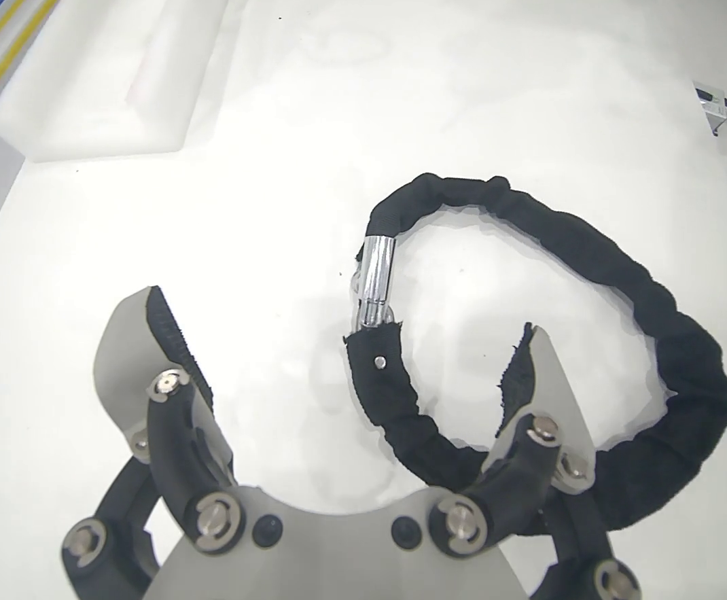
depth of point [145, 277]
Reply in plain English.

The depth of point [145, 277] is 21.9 cm.

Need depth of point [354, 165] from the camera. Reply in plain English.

Point [354, 165] is at a depth of 24.4 cm.

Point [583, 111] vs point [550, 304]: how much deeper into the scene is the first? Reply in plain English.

The front-to-back separation from point [550, 304] back to point [583, 111] is 5.1 cm.

